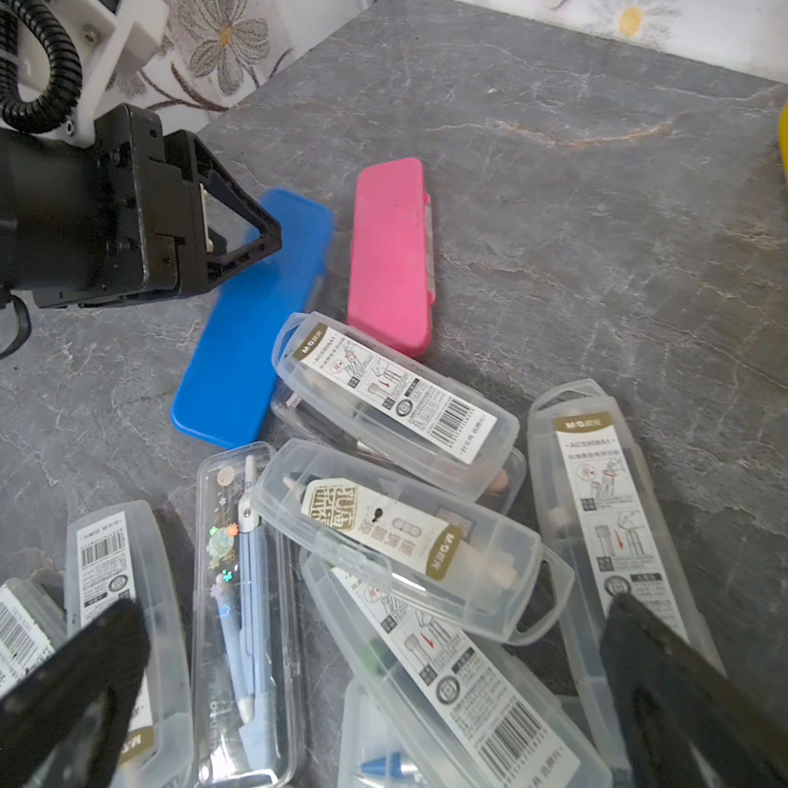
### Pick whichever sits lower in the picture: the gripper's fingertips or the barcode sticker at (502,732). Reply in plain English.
In the picture, the barcode sticker at (502,732) appears lower than the gripper's fingertips.

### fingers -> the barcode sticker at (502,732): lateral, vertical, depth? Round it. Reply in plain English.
Estimate: 0.04 m to the right, 0.07 m down and 0.02 m forward.

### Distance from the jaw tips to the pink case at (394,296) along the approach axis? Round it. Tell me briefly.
0.21 m or so.

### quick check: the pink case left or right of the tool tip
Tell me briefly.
Hmm, right.

